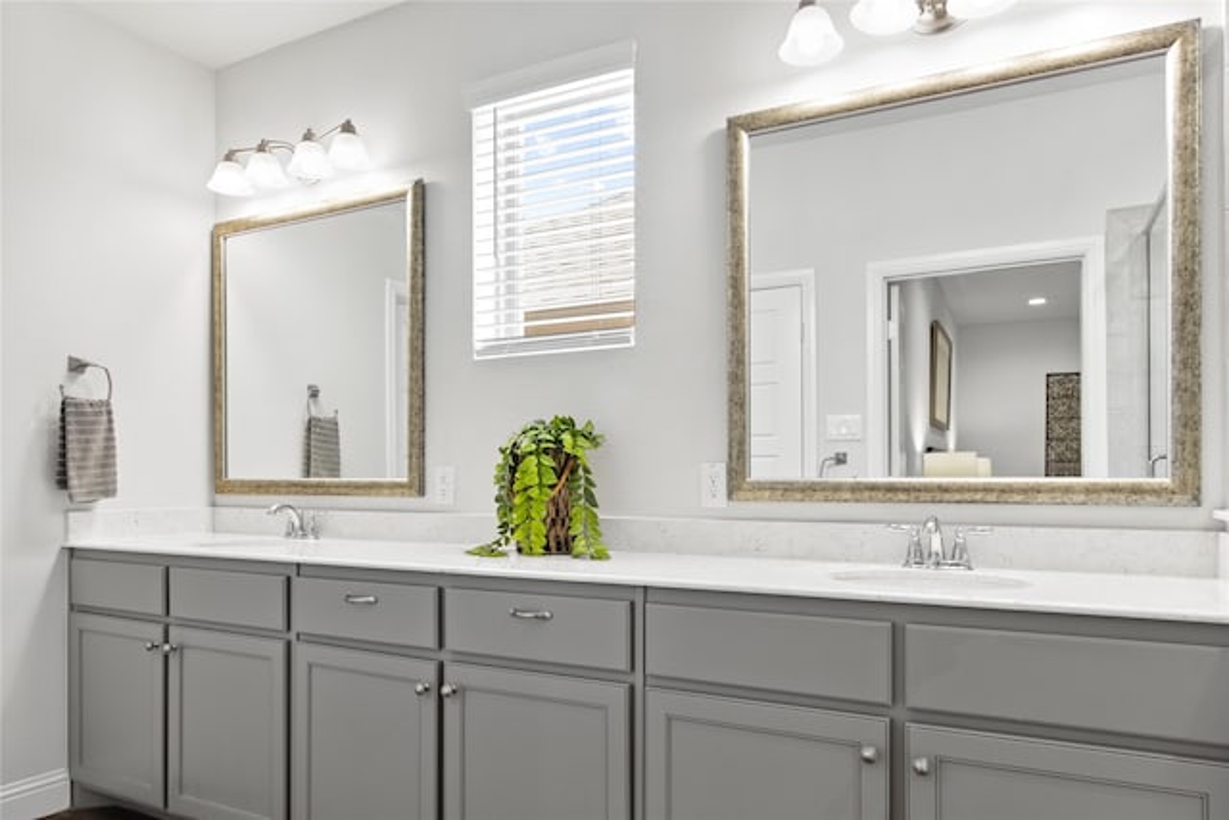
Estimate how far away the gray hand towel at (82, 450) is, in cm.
289.3
